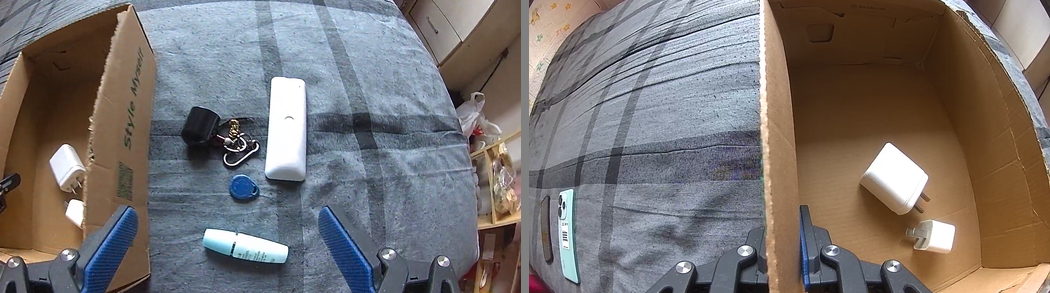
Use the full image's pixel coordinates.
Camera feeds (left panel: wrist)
Determine whether the blue key fob at (242, 185) is narrower than 10 mm. True or false?
False.

Determine whether the white remote at (287, 128) is narrower than 60 mm. True or false?
True.

distance camera the pale blue tube at (244, 246)
I need it in millimetres. Just the number.
206

